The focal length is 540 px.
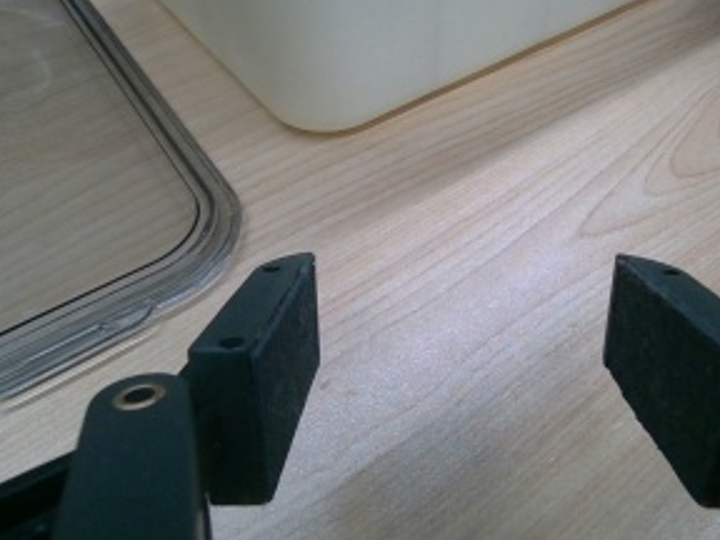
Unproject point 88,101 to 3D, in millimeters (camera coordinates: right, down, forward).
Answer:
(-105, -66, 219)

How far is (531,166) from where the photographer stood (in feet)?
0.588

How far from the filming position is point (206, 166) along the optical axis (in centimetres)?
18.8

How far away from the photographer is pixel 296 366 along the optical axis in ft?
0.295

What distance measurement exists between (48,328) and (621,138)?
18.9 centimetres

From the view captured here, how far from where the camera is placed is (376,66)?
179 mm

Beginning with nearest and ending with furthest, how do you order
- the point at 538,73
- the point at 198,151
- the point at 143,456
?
the point at 143,456, the point at 198,151, the point at 538,73

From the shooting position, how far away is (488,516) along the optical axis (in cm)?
11.3

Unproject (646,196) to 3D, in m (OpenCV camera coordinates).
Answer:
(0.093, -0.024, 0.167)

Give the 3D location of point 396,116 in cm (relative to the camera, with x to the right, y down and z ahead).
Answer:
(1.4, -5.8, 20.2)

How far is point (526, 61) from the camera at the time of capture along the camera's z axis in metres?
0.220

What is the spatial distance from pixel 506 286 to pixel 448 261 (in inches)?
0.72

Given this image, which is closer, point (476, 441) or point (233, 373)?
point (233, 373)

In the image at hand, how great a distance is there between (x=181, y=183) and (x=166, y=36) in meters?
0.104

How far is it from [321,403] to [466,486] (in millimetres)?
39

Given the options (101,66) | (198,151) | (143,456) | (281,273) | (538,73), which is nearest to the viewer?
(143,456)

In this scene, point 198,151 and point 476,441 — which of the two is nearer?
point 476,441

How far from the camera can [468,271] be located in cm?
15.4

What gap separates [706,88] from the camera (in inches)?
7.87

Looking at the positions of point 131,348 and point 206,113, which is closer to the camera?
point 131,348

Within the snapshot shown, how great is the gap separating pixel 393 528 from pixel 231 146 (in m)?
0.140

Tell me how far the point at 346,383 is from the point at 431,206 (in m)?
0.065

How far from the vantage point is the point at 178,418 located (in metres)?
0.065
